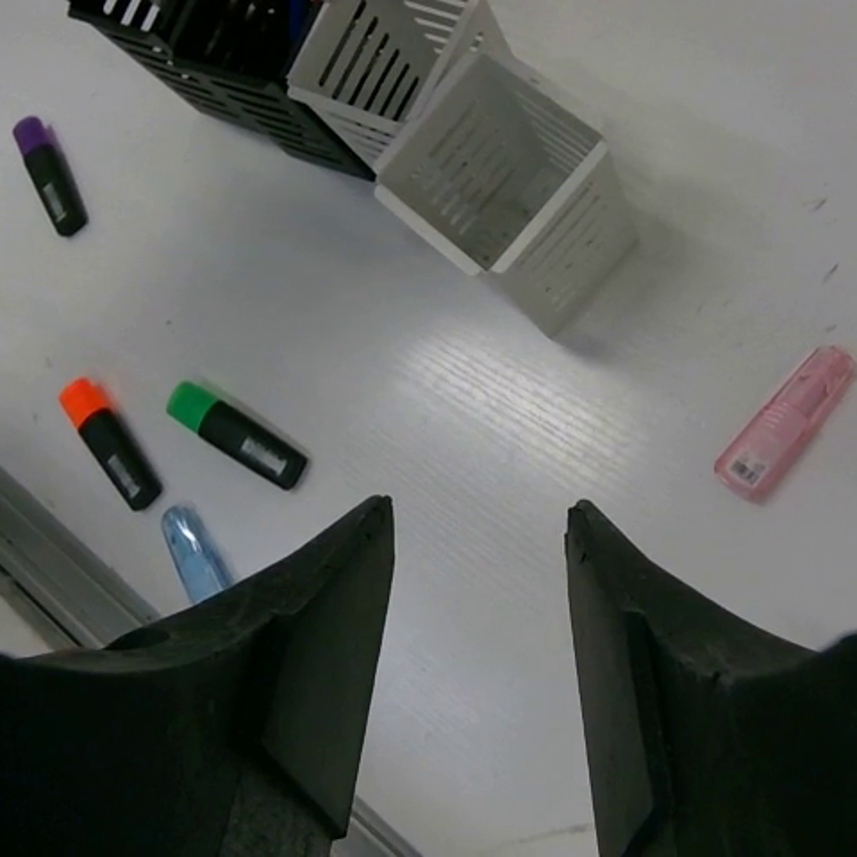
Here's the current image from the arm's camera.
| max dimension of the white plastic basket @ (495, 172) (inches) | 5.0 |
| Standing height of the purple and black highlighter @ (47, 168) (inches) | 0.7 |
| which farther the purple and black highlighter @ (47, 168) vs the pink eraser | purple and black highlighter |
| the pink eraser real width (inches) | 1.0 |
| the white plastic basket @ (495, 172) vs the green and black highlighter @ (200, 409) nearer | white plastic basket |
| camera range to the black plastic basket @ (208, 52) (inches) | 15.2 |
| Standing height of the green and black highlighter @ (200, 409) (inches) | 0.6 |
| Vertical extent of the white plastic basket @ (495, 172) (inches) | 4.1 |
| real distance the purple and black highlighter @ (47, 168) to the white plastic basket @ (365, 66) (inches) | 11.8 |
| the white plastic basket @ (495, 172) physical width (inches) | 3.2 |
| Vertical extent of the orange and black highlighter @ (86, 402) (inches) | 0.6 |
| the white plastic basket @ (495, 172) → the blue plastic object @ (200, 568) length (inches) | 11.5 |
